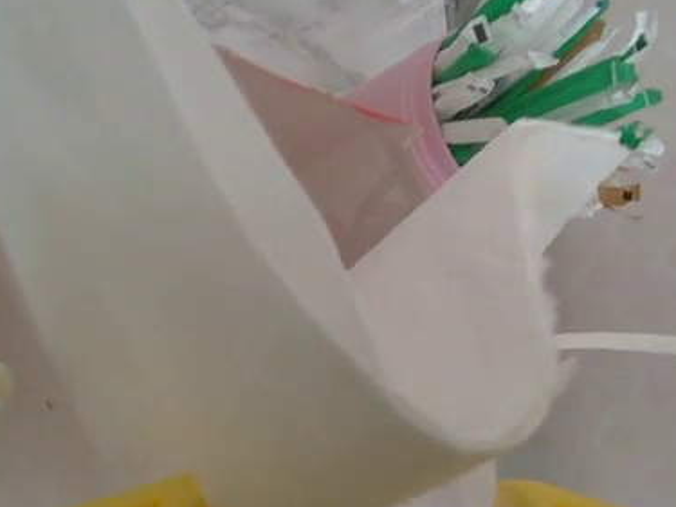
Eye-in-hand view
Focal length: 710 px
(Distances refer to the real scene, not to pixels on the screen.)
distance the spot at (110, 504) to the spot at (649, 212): 55.9 centimetres
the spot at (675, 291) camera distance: 53.6 centimetres
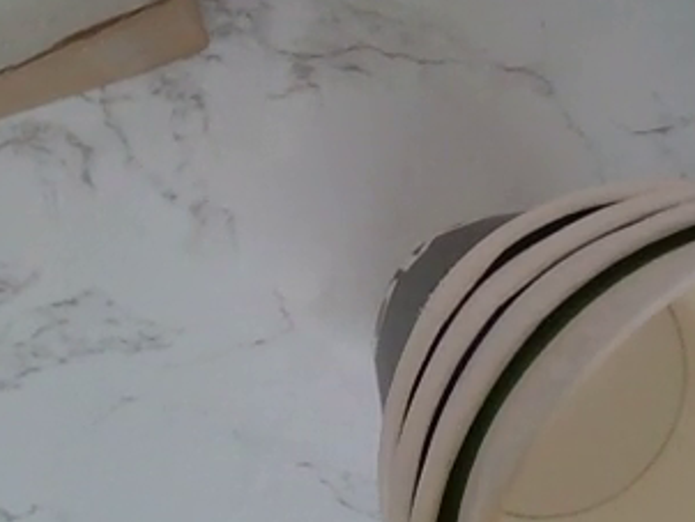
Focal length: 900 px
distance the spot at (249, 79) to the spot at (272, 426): 9.7 centimetres
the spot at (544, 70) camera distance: 25.9 centimetres
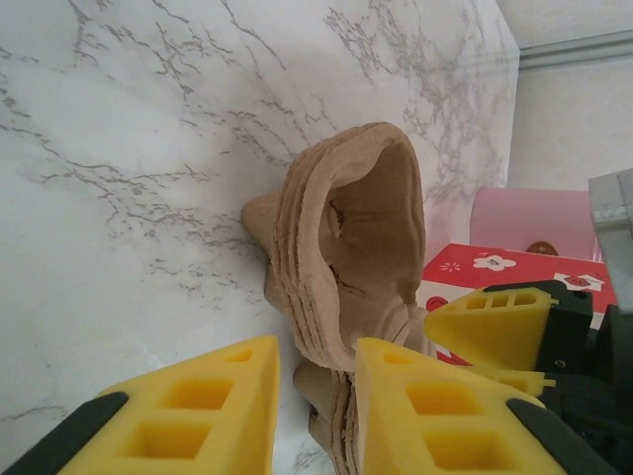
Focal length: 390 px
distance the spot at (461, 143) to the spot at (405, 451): 44.4 centimetres
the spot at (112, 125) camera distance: 13.3 centimetres
